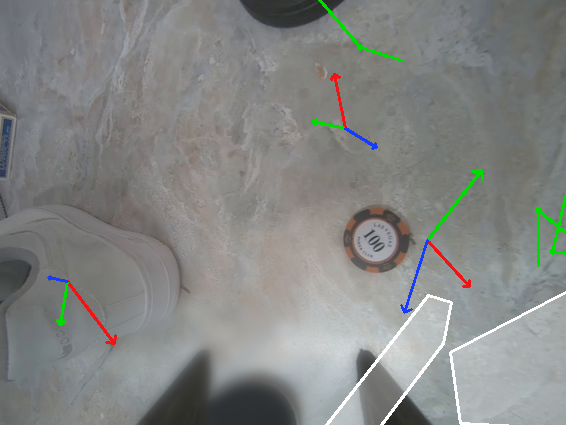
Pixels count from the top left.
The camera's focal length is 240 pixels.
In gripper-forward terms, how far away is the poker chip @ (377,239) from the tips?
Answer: 2.9 inches
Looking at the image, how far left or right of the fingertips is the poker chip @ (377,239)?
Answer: right 2.4 inches
